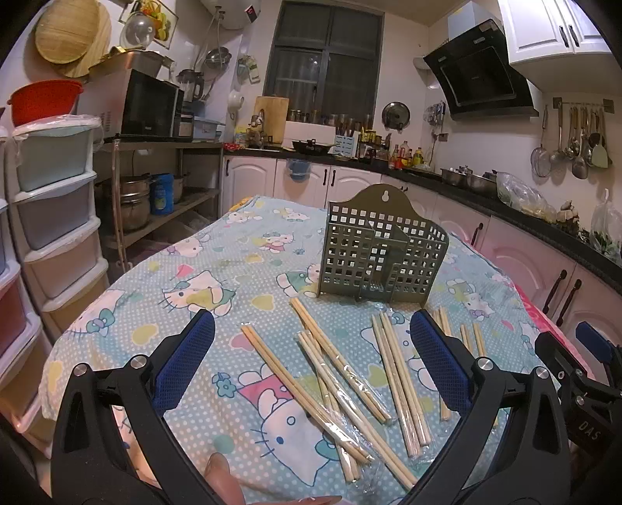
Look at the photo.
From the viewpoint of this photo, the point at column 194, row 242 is 42 centimetres away.
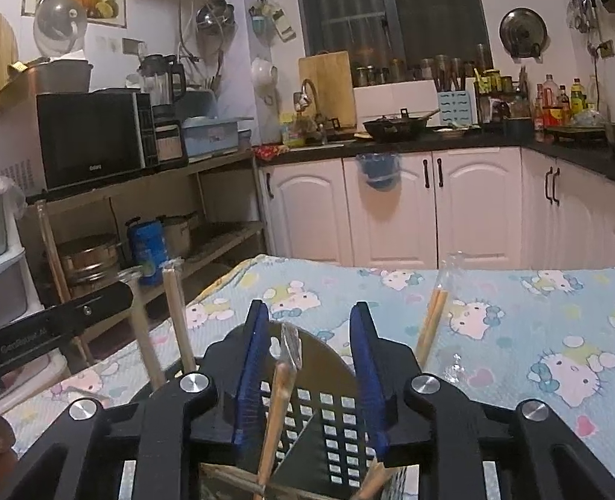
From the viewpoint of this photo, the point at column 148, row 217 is 158 centimetres away.
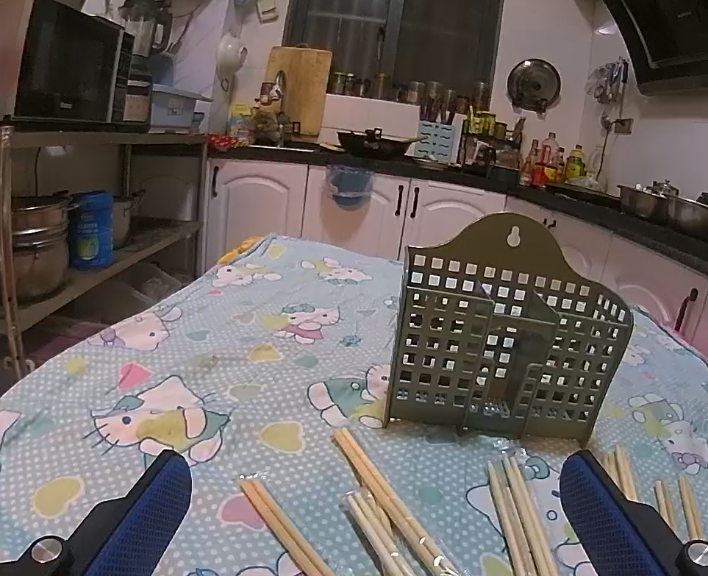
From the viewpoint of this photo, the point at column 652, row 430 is 34 centimetres away.
